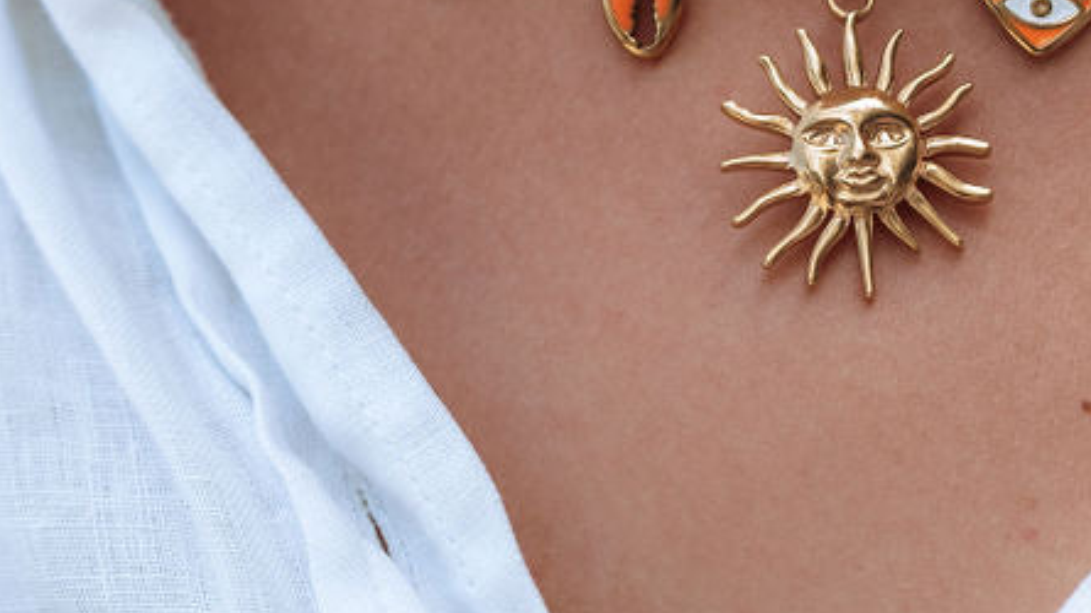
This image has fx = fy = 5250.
Operator: Judging by the image, how wide do you think the gold sun face charm at [856, 155] is?
Robot: 27 mm
